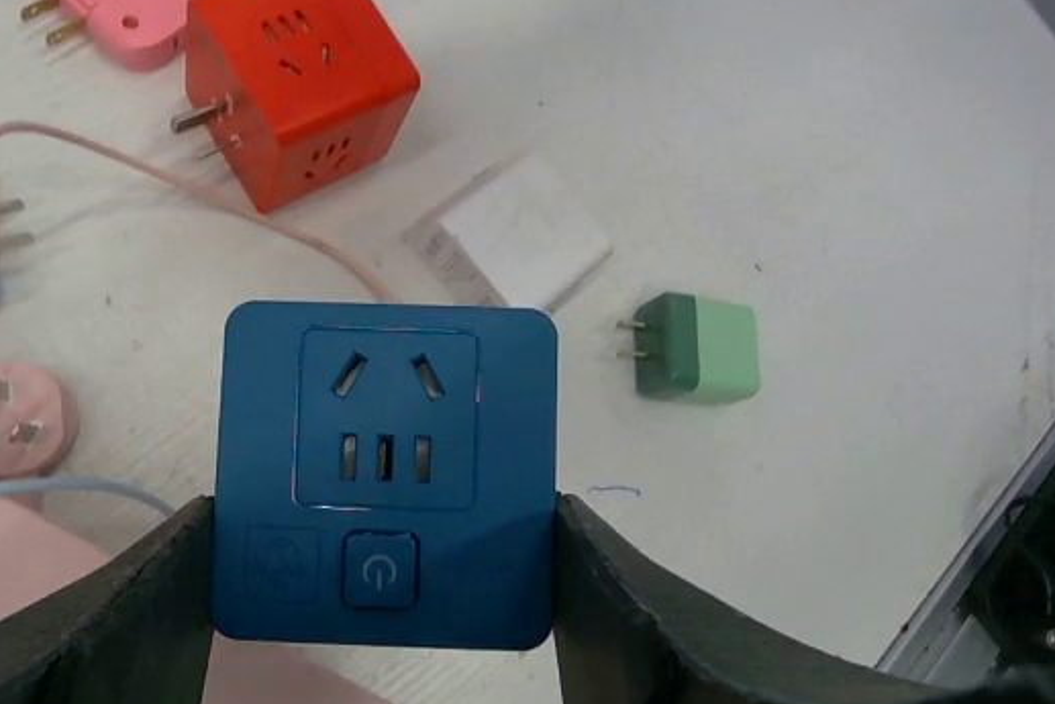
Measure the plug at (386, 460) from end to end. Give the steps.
True size ≈ 5.6 cm
Opposite edges: (381, 643), (391, 304)
Apparent size = √((391 - 381)² + (643 - 304)²) = 339 px
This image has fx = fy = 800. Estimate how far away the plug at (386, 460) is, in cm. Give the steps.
Distance from the camera = focal length × true size / apparent size = 800 × 5.6 / 339 = 13.2 cm
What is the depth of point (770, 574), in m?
0.337
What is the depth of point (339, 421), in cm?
13.3
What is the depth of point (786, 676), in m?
0.069
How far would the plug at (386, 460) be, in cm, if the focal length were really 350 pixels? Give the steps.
Distance from the camera = focal length × true size / apparent size = 350 × 5.6 / 339 = 5.8 cm
